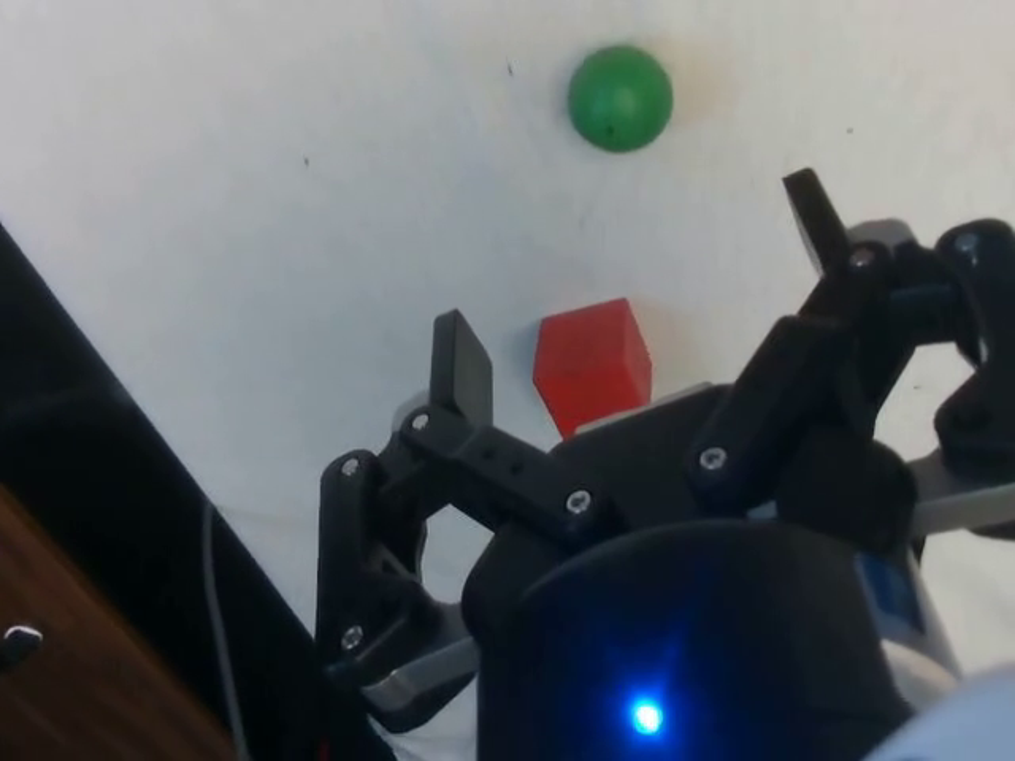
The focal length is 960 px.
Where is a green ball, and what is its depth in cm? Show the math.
Location: (619, 94)
Opposite edges: (568, 99), (671, 99)
Size in the image = 671 - 568 = 103 px
Real size ≈ 4.2 cm
Depth = focal length · real size / size in the image = 960 · 4.2 / 103 = 39.1 cm
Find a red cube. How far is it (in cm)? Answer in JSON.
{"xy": [593, 363], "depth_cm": 47.9}
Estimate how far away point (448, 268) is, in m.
0.509
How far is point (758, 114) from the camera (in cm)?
43.0
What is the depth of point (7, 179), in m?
0.504
